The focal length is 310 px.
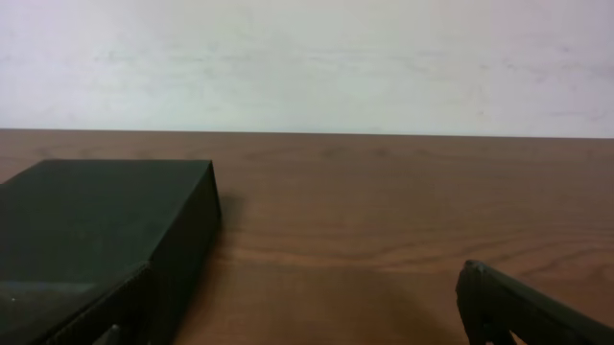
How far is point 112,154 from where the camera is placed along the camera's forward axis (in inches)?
21.64

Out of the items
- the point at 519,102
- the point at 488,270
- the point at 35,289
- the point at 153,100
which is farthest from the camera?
the point at 153,100

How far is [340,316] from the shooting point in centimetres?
27.2

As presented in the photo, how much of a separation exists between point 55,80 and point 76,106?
6.1cm

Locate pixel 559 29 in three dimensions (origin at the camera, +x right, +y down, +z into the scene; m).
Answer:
(0.421, -0.234, 0.508)

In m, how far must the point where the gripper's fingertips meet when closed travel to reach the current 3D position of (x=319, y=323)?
0.198

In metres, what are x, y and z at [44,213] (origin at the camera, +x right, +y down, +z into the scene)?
(-0.226, 0.037, 0.268)

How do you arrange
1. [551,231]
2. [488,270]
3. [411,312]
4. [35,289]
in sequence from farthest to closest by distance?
[551,231] > [411,312] > [35,289] > [488,270]

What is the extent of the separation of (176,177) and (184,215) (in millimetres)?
59

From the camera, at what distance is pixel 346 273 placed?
1.029ft

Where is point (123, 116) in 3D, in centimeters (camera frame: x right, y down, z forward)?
(-37.9, -11.5, 64.8)

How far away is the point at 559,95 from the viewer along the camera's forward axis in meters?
0.556

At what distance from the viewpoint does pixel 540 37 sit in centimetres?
51.6

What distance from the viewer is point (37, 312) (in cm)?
20.0

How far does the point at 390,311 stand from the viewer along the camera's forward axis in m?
0.275

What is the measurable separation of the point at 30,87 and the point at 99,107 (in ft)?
0.475

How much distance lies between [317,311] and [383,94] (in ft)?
1.404

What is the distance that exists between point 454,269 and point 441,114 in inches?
14.20

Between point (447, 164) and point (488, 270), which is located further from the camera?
point (447, 164)

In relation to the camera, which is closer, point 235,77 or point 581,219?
point 581,219

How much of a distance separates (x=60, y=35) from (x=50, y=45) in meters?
0.033

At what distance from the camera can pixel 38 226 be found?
9.93 inches

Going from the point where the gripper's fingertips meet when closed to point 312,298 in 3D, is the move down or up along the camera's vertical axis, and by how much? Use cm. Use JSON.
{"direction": "down", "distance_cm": 8.4}

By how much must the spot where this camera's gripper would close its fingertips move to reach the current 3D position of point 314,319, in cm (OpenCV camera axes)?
(0.9, 9.4, 17.5)

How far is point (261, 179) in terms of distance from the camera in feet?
1.551

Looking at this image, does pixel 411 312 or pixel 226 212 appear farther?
pixel 226 212

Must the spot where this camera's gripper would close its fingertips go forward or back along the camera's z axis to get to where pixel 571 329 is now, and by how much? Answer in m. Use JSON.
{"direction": "back", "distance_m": 0.038}
